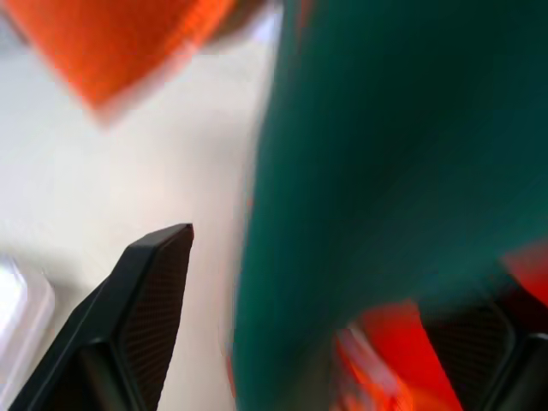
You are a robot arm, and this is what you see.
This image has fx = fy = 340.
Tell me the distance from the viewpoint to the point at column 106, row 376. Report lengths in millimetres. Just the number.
59
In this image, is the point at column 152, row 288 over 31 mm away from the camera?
Yes
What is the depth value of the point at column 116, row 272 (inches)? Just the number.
2.7
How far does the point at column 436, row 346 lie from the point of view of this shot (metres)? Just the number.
0.081
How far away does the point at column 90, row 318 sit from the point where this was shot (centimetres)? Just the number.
6.0
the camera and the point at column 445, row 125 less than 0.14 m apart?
Yes
